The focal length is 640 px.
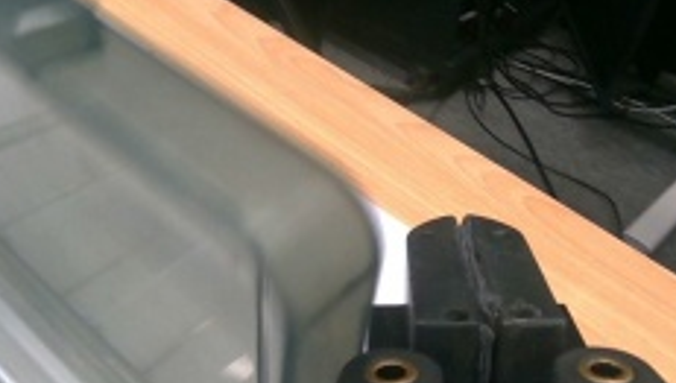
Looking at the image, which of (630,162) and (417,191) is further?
(630,162)

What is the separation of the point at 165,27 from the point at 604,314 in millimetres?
328

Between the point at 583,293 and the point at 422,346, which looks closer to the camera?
the point at 422,346

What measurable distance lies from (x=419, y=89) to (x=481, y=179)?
127.1 cm

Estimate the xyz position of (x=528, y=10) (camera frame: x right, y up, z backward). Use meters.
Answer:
(0.534, 0.506, -1.764)

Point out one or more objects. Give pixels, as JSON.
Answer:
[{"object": "lid", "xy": [80, 214]}]

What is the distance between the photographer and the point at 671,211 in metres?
1.340

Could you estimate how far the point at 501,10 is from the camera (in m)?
1.649

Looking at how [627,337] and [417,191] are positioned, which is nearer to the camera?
[627,337]

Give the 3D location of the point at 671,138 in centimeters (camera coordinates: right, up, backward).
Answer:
(87.5, 14.0, -159.6)

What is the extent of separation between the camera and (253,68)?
0.416m

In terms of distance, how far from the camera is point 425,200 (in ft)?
1.113

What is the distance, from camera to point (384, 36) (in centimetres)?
153.1

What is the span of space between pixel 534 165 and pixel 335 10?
591 mm

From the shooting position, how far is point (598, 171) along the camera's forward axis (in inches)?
57.69

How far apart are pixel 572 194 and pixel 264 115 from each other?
116.4cm

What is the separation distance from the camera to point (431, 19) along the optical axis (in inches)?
57.38

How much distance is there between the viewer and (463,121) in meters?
1.555
